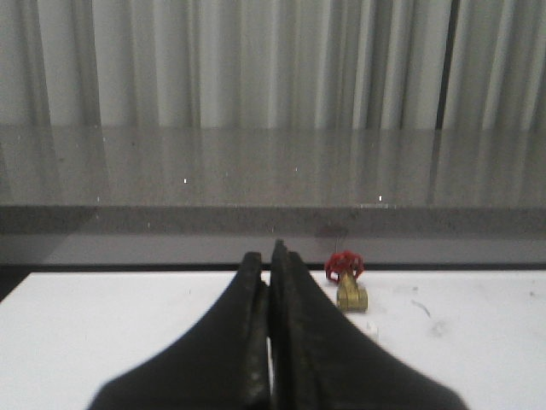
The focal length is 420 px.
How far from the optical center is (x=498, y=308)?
0.506 metres

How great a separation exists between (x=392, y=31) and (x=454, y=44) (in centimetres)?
17.2

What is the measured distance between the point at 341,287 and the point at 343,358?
17.85 inches

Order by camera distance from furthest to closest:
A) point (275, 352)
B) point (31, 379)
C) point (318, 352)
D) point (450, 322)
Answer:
point (450, 322)
point (31, 379)
point (275, 352)
point (318, 352)

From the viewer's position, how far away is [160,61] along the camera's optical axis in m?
1.104

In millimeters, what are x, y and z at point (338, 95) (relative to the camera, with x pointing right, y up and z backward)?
(181, 254, -1172)

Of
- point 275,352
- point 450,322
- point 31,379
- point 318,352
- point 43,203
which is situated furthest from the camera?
point 43,203

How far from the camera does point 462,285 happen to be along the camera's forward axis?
0.557m

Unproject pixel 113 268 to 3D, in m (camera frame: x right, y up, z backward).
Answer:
(-0.225, -0.116, -0.592)

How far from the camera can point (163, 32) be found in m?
1.085

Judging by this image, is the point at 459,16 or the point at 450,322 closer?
the point at 450,322

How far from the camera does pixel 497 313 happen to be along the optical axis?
1.632ft

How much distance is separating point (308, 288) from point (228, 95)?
1103 millimetres

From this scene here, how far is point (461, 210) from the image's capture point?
569 millimetres

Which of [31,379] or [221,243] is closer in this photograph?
[31,379]

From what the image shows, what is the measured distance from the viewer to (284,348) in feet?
0.280

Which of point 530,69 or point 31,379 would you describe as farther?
point 530,69

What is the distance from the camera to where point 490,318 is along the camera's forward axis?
0.486m

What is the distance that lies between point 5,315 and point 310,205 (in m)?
0.386

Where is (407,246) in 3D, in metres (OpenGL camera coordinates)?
(0.189, -0.085, -0.594)

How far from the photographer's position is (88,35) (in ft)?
3.561

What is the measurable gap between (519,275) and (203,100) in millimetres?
864

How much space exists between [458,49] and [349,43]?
11.47 inches
